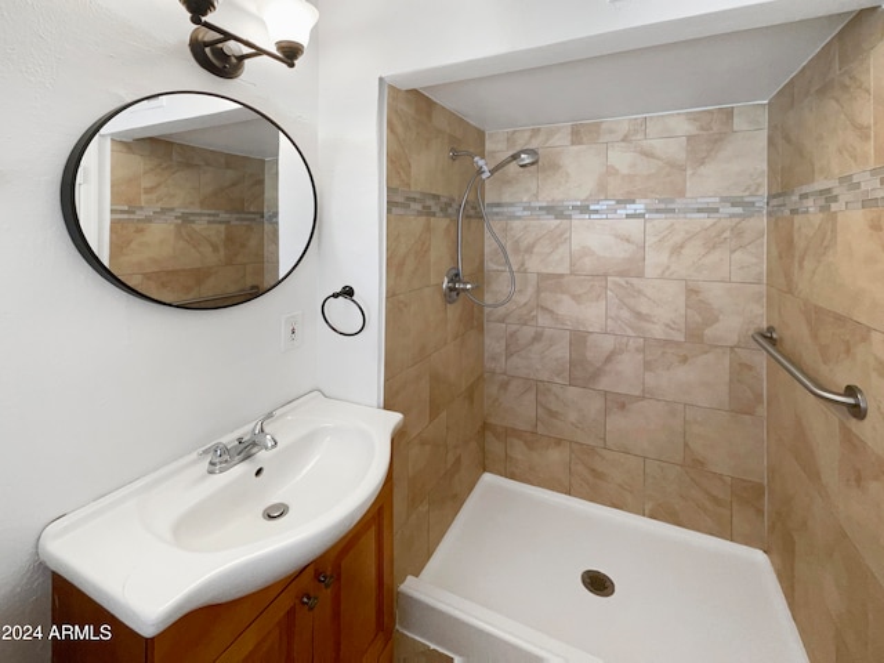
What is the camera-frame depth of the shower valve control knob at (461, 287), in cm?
202.7
